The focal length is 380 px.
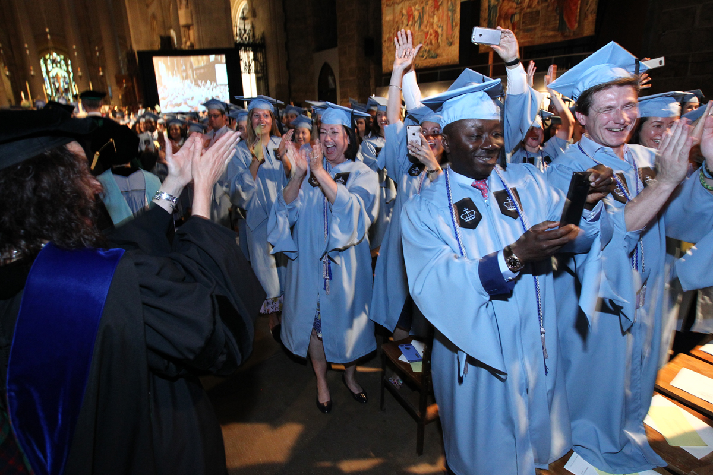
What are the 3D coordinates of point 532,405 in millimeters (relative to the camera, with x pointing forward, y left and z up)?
(1803, -832, -793)

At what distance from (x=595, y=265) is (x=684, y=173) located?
2.09ft

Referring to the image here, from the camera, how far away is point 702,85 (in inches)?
274

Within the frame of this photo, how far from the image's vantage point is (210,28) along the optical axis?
16.9m

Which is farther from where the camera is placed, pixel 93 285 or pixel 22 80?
pixel 22 80

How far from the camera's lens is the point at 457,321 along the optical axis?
164 cm

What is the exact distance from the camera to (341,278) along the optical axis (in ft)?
10.2

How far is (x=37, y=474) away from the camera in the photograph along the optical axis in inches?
45.1

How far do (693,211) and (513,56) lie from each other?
140 cm

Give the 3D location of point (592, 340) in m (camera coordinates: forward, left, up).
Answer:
(2.17, -1.34, -0.59)

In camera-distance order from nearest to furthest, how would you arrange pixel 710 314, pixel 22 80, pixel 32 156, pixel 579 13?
1. pixel 32 156
2. pixel 710 314
3. pixel 579 13
4. pixel 22 80

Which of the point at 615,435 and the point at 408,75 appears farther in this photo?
the point at 408,75

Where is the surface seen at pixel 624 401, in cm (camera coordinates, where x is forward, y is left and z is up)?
(217, -152, -93)

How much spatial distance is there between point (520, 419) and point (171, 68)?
19.1 meters

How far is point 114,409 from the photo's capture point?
116 centimetres

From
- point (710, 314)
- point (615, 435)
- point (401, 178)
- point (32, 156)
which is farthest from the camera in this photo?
point (401, 178)

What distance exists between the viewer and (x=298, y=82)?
67.6 feet

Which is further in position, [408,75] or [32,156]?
[408,75]

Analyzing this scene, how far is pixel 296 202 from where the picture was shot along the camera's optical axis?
315 centimetres

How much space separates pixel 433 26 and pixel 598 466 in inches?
553

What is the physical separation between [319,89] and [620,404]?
66.8ft

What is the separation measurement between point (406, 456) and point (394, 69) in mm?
3044

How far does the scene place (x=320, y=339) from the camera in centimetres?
326
